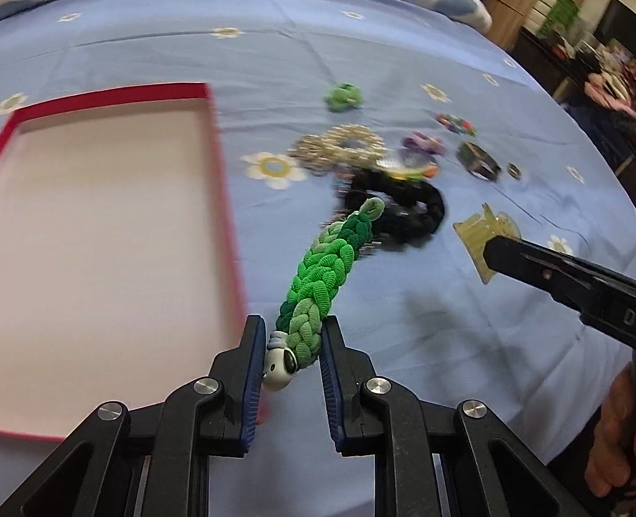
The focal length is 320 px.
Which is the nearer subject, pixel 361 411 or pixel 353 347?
pixel 361 411

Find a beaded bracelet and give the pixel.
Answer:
(455, 124)

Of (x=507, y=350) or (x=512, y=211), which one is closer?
(x=507, y=350)

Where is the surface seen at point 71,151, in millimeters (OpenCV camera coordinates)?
(-209, -90, 204)

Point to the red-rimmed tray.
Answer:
(222, 193)

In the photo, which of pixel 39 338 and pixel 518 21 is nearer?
pixel 39 338

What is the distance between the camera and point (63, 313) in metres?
0.143

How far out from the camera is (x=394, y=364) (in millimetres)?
183

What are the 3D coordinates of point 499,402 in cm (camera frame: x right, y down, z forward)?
(12.8, 10.0, 18.1)

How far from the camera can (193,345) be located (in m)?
0.160

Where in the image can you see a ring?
(514, 170)

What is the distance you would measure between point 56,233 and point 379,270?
0.229 meters

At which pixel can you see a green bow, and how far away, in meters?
(343, 96), 0.314 meters

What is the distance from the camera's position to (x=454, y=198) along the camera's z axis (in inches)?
11.47

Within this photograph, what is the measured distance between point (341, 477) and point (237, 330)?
0.329ft

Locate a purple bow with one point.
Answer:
(421, 144)

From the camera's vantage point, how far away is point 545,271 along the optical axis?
0.132 m

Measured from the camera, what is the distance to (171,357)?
0.153 metres

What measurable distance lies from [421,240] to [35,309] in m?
0.279

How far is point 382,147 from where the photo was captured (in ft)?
0.911

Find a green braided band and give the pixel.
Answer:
(326,277)

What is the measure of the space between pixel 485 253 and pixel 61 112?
0.371 m

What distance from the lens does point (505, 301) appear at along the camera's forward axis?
23.3 centimetres
